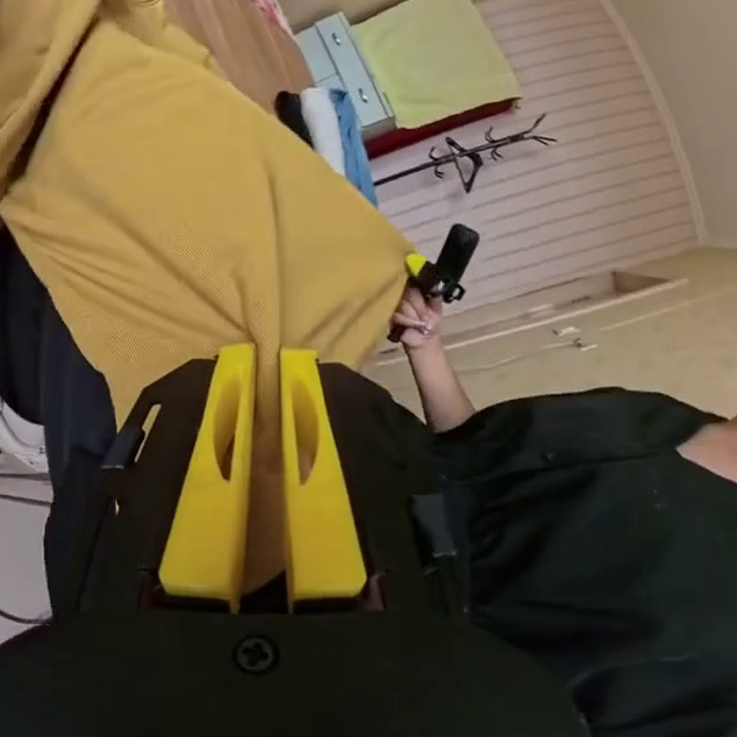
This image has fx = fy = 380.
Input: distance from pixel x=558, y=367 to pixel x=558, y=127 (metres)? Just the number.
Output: 2.31
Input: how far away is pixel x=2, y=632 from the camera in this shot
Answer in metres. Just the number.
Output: 0.46
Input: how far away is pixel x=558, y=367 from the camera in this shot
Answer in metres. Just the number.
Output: 1.43
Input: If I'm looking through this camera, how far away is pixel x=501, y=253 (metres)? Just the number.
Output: 2.93
